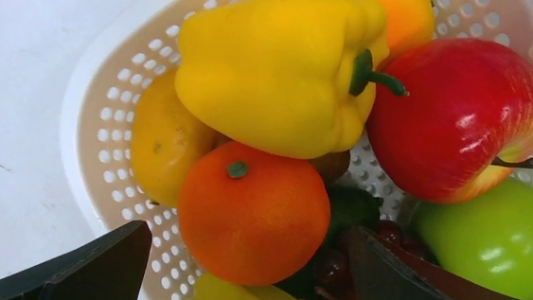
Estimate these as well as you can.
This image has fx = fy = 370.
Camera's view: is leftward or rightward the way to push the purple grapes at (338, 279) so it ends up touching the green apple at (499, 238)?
rightward
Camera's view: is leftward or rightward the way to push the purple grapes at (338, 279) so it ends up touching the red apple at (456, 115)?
rightward
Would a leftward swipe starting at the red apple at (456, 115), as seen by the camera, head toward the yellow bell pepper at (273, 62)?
yes
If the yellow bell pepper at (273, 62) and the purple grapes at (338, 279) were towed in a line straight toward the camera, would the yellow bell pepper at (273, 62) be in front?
yes
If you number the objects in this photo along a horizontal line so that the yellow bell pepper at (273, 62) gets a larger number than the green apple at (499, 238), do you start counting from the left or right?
right
